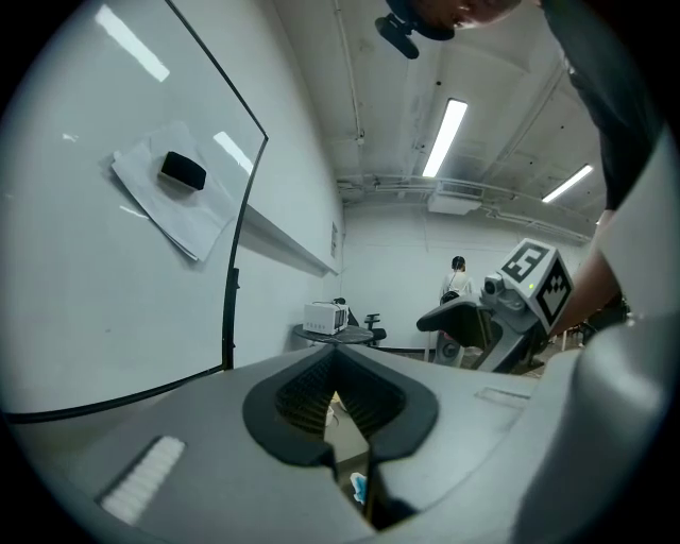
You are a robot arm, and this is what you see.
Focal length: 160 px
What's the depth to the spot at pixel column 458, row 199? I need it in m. 2.48
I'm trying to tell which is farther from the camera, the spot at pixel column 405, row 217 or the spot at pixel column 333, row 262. spot at pixel column 405, row 217
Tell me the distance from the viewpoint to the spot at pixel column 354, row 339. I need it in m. 1.31
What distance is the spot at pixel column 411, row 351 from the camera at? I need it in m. 2.80
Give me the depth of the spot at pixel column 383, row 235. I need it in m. 3.30
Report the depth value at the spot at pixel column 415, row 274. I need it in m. 3.05
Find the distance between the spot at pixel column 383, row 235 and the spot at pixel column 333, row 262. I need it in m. 1.37
